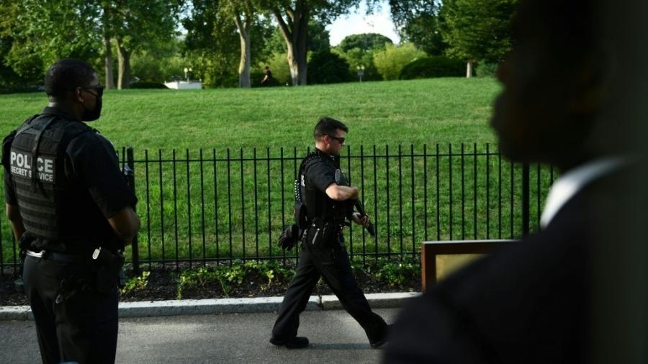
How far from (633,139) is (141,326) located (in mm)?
7362

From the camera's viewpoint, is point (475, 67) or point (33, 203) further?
point (475, 67)

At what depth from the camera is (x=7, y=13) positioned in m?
37.5

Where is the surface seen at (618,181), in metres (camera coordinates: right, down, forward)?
(0.24, 0.00, 0.69)

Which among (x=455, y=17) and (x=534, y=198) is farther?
(x=455, y=17)

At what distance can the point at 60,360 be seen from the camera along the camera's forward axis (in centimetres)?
437

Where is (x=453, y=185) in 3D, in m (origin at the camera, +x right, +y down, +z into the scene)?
(1.91, 0.06, 12.71)

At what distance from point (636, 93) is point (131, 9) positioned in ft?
117

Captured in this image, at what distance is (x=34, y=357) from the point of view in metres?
6.82

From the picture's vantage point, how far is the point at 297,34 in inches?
1655

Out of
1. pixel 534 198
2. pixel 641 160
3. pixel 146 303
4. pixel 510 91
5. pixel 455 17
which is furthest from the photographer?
pixel 455 17

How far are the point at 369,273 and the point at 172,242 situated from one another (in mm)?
2750

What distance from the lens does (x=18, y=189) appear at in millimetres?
4414

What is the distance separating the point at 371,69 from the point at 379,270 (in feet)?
185

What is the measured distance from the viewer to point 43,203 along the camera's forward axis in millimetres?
4211

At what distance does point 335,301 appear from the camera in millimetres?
8094

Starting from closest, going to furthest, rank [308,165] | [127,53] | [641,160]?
[641,160] → [308,165] → [127,53]

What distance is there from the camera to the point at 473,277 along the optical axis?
76 cm

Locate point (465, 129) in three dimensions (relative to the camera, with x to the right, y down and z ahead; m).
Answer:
(2.77, -1.04, 16.81)

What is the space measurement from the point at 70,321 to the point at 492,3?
24.1m

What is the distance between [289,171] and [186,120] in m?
5.80

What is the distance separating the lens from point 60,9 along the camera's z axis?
1303 inches

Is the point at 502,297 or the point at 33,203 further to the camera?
the point at 33,203
